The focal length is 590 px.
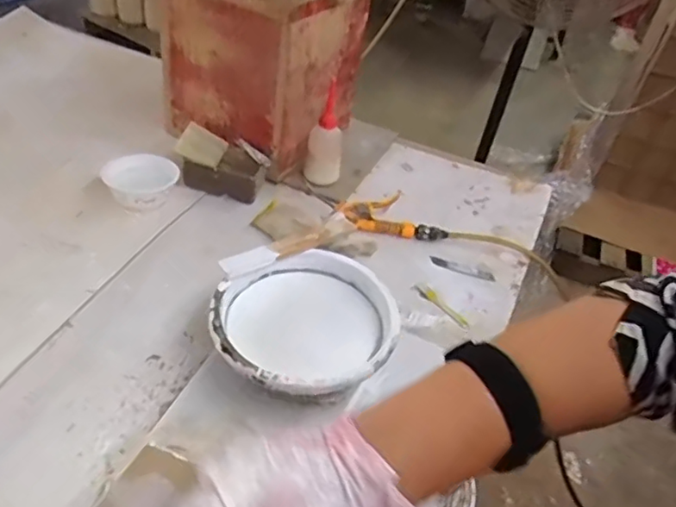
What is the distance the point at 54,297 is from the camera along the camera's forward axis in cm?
79.1

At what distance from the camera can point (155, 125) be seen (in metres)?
1.129

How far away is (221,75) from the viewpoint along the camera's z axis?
100.0 cm

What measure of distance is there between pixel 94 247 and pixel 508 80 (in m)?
1.232

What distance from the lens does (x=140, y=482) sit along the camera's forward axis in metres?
0.353

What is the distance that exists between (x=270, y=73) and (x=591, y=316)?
0.737 meters

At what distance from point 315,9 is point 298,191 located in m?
0.277

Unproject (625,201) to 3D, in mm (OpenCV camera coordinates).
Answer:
(1058, -185, 2212)

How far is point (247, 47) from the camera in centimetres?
95.5

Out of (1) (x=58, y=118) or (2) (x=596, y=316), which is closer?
(2) (x=596, y=316)

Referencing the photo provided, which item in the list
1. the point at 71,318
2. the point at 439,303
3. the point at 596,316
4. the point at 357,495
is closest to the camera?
the point at 357,495

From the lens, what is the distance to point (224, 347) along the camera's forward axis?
0.660m

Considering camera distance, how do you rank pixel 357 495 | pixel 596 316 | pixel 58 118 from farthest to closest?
pixel 58 118
pixel 596 316
pixel 357 495

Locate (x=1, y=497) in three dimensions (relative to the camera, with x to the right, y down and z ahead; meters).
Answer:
(-0.346, 0.251, 0.588)

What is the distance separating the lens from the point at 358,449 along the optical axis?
303 millimetres

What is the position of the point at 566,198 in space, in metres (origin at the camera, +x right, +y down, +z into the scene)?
(0.789, -0.182, 2.073)

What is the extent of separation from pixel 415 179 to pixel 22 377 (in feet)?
2.403

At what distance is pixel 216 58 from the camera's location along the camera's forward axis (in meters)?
0.986

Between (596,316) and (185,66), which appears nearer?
(596,316)

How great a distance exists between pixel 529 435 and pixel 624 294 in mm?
99

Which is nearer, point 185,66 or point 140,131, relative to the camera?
point 185,66

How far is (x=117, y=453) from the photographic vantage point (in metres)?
0.630

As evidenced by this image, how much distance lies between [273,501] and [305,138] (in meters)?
0.814
